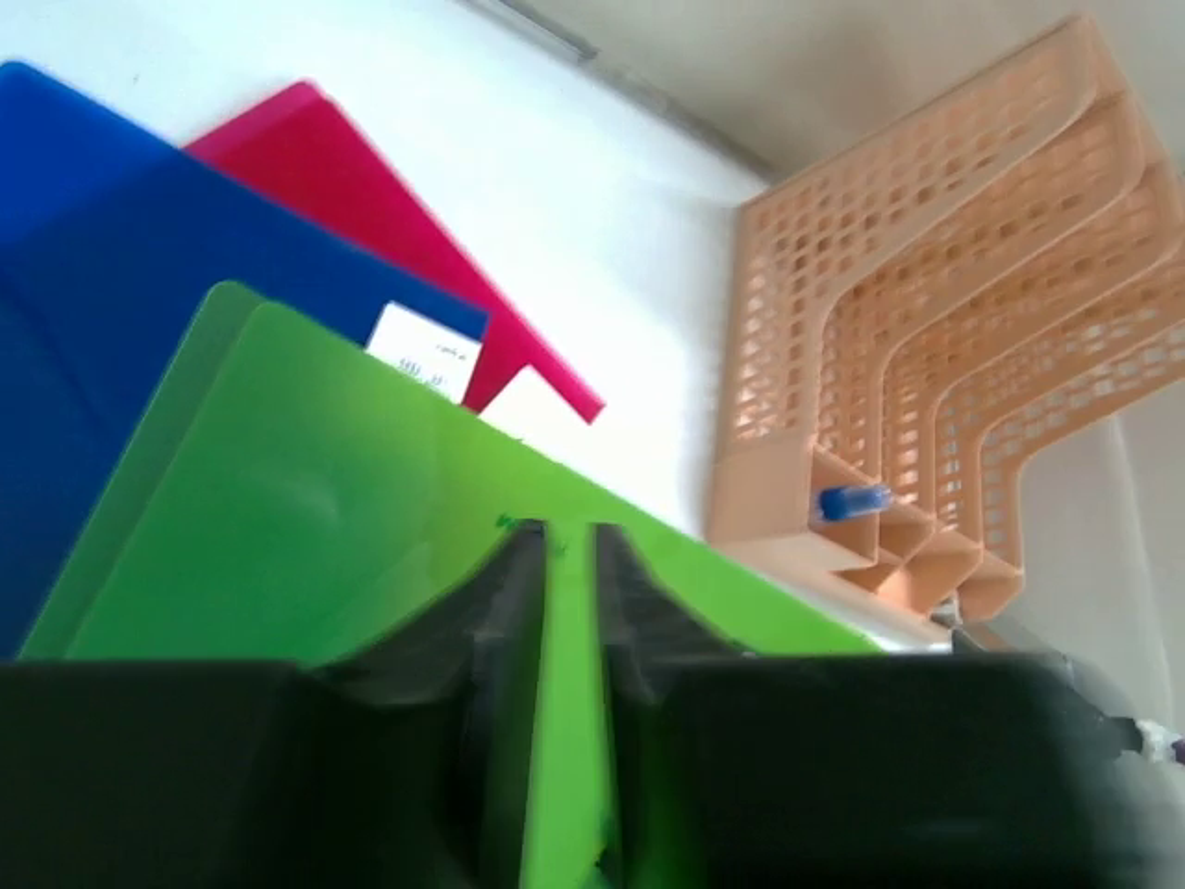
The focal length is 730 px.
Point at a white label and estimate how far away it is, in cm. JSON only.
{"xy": [437, 356], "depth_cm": 37.5}
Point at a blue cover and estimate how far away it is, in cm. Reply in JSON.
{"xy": [121, 230], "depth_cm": 31.9}
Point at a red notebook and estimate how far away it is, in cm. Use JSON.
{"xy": [293, 149], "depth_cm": 37.2}
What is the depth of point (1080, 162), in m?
0.50
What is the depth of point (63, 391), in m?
0.29
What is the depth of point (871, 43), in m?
0.58
